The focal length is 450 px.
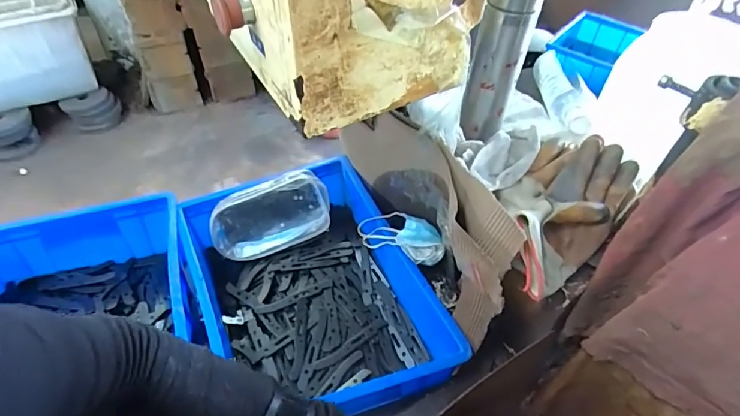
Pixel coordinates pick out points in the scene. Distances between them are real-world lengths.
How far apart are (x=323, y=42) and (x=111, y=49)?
7.436ft

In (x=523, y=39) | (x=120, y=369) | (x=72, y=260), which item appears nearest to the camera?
(x=120, y=369)

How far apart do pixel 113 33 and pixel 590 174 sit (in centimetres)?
224.4

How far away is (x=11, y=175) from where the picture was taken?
187.9 centimetres

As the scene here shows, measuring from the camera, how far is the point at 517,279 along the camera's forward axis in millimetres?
549

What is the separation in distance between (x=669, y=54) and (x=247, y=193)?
640mm

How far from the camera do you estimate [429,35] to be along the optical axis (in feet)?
1.389

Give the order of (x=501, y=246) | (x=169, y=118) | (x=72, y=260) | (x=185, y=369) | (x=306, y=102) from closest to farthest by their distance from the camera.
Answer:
(x=185, y=369), (x=306, y=102), (x=501, y=246), (x=72, y=260), (x=169, y=118)

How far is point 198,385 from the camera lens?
0.325 m

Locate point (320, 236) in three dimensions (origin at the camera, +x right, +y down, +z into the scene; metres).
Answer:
(-0.087, 0.050, 0.789)

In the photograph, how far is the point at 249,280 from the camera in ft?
2.446

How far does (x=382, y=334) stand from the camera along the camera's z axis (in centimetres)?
67.7

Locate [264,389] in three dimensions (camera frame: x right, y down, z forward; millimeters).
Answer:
(-82, 141, 349)

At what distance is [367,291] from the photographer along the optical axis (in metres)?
0.727

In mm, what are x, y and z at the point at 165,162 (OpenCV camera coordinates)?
(-887, -199, 1960)

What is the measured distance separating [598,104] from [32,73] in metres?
1.987

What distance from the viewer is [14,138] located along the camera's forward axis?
6.102 ft

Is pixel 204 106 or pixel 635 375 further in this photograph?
pixel 204 106

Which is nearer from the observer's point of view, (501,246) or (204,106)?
(501,246)

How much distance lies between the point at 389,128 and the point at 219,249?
35.4cm

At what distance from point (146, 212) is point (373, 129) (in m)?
0.416

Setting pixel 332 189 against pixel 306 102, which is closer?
pixel 306 102

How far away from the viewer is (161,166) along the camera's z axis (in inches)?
77.51
